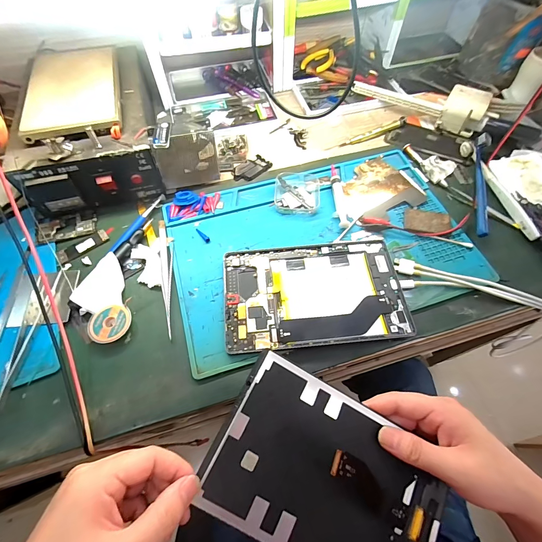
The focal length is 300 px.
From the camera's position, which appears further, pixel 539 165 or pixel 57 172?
pixel 539 165

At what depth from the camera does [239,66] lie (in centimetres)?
58.5

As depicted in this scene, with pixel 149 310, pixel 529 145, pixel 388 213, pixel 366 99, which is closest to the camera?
pixel 149 310

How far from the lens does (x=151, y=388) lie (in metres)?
0.307

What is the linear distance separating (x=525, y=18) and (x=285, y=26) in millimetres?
368

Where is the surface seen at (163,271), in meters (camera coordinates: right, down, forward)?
(-0.133, 0.000, 0.366)

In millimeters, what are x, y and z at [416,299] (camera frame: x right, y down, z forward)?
(173, 34, 353)

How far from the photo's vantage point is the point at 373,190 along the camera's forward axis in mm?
432

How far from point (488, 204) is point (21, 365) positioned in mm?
598

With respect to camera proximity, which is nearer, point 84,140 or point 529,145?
point 84,140

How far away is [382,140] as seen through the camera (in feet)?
1.641

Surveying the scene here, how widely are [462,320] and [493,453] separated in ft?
0.484

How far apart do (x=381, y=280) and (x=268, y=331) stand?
15.0 cm

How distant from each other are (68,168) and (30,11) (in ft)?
0.996

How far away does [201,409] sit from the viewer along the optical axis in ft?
0.972

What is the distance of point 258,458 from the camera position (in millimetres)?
235

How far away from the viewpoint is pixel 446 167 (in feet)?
1.489

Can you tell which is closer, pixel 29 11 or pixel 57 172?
pixel 57 172

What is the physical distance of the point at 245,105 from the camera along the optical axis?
0.547 m

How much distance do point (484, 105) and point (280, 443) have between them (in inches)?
21.52

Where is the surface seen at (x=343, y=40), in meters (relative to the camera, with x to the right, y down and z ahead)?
(0.141, -0.448, 0.578)

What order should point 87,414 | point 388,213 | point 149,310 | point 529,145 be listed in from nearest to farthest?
point 87,414, point 149,310, point 388,213, point 529,145

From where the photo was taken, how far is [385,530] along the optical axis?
241mm
